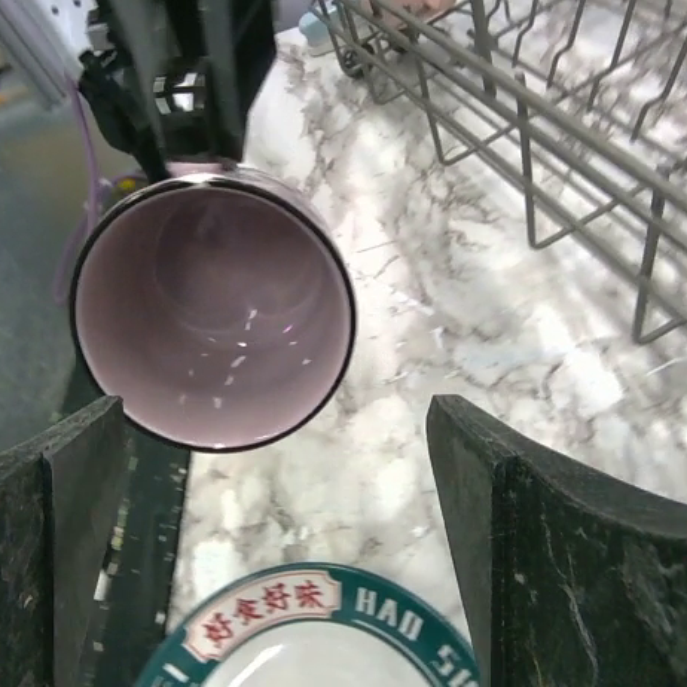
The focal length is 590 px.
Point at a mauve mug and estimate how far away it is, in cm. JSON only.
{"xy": [214, 296], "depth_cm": 22.1}
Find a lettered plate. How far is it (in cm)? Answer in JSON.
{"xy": [296, 623], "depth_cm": 30.2}
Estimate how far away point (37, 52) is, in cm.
75.2
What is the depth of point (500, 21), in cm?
56.6
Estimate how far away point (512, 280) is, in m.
0.396
